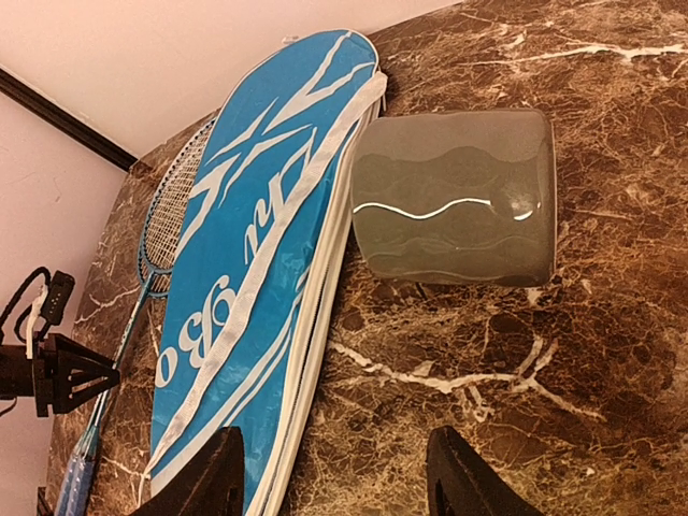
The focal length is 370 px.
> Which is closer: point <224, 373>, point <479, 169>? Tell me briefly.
Depth-wise, of point <224, 373> and point <479, 169>, the nearer is point <479, 169>.
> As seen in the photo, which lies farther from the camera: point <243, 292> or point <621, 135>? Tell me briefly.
Comparing point <621, 135> and point <243, 292>, the more distant object is point <243, 292>.
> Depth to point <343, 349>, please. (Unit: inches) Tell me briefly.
The camera sees point <343, 349> at a depth of 9.2 inches.
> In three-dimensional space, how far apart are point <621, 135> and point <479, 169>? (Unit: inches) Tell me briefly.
In the real scene, point <621, 135> and point <479, 169> are separated by 5.6 inches, point to point.
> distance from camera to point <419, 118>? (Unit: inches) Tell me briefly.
In camera coordinates, point <419, 118> has a depth of 6.2 inches.
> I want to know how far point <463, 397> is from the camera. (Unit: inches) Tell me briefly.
The z-distance from the camera to point <463, 397> is 7.1 inches.
